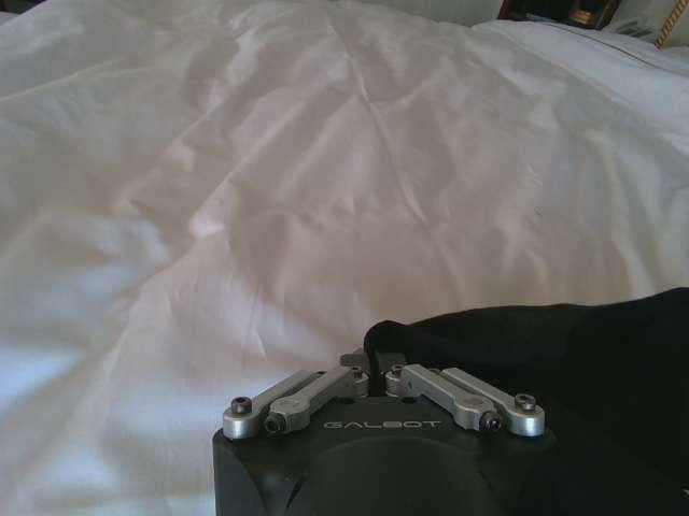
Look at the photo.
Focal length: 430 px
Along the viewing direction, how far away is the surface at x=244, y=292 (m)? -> 0.256
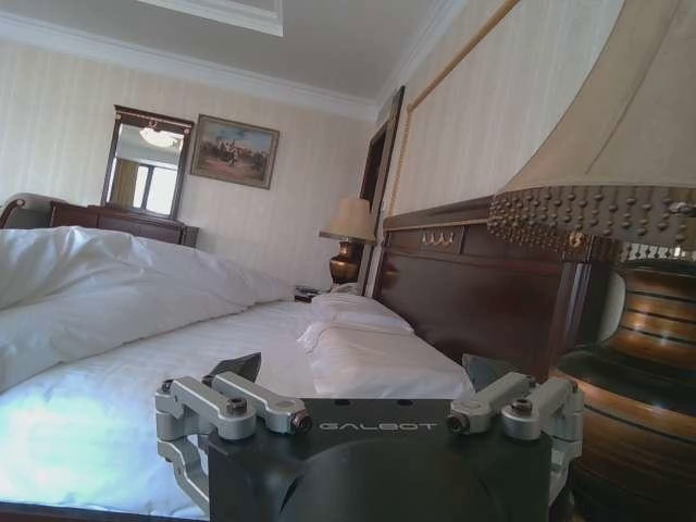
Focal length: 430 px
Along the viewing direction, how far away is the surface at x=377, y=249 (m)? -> 3.043
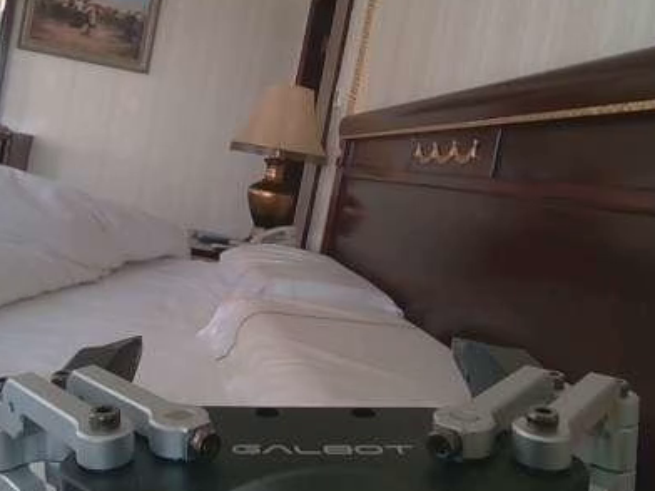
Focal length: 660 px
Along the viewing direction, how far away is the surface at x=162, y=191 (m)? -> 3.981
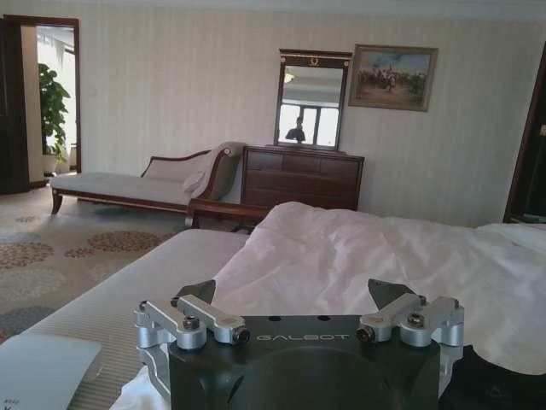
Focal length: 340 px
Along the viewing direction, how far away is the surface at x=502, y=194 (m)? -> 3.401
